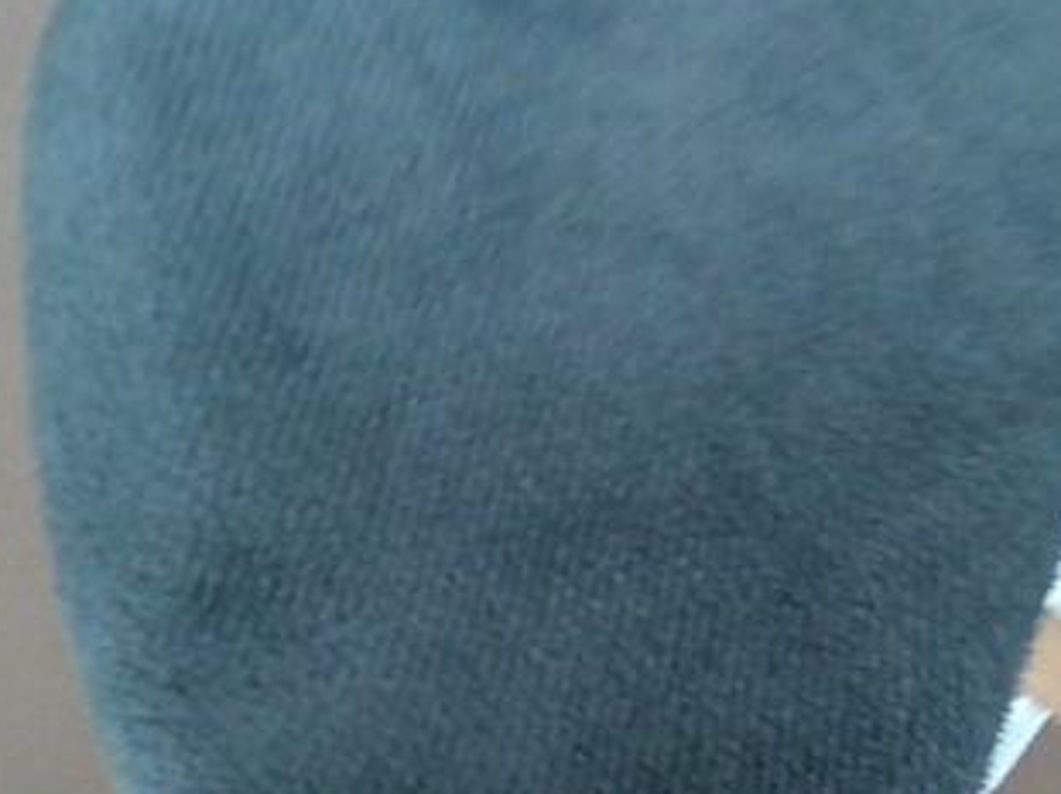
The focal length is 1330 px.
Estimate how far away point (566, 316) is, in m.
0.142
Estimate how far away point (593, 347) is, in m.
0.141
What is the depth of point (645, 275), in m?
0.145
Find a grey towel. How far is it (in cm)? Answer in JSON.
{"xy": [590, 220], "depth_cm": 14.7}
